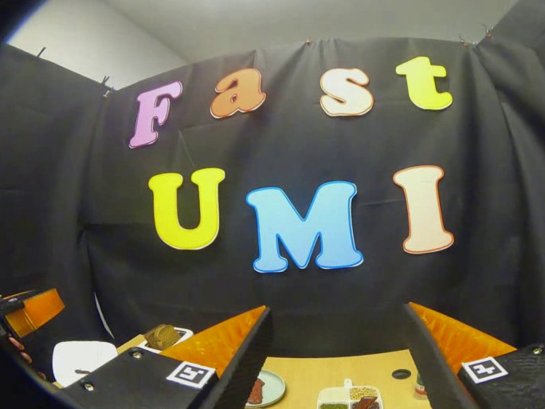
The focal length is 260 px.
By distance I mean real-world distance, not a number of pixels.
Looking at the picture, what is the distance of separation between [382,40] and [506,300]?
48.63 inches

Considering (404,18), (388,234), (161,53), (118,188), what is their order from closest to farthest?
(388,234) → (118,188) → (404,18) → (161,53)

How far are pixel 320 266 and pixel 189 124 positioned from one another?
75.0 cm

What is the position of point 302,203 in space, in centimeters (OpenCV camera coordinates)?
(9.1, -0.3, 77.9)

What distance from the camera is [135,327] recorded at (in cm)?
86.1

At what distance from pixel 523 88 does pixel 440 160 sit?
458 millimetres

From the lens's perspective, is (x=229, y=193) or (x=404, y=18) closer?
(x=229, y=193)

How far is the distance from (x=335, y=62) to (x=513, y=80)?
696 mm

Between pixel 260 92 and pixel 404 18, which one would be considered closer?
pixel 260 92

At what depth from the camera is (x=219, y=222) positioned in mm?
838

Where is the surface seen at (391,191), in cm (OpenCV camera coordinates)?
(36.0, -4.4, 71.6)

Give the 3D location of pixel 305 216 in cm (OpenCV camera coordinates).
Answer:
(10.0, 4.1, 77.4)

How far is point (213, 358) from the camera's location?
8.9 centimetres

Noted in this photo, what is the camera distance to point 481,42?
2.019 ft

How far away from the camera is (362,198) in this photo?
28.99 inches

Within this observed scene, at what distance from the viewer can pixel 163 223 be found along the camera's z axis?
888mm

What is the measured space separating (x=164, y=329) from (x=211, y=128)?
0.756m

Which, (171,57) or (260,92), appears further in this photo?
(171,57)

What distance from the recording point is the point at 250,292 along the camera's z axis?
31.10 inches

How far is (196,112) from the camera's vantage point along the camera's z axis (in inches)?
36.11

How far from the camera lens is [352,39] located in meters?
0.844

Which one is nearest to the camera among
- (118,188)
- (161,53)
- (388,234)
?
(388,234)

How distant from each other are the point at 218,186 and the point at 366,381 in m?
0.799
